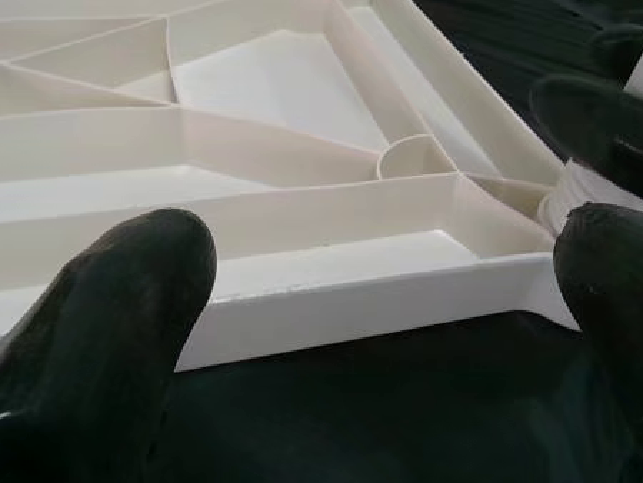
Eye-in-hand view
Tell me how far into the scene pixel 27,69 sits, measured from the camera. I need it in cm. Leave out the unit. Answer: 25.4
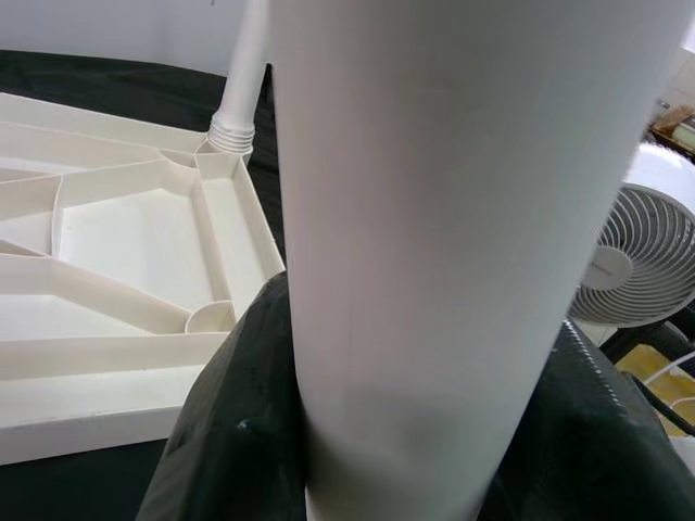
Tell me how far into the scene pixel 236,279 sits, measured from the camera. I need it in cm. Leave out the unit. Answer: 33.9
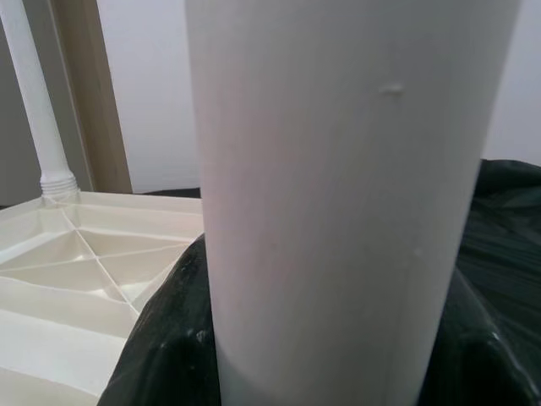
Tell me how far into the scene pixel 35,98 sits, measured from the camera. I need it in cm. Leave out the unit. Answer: 40.3
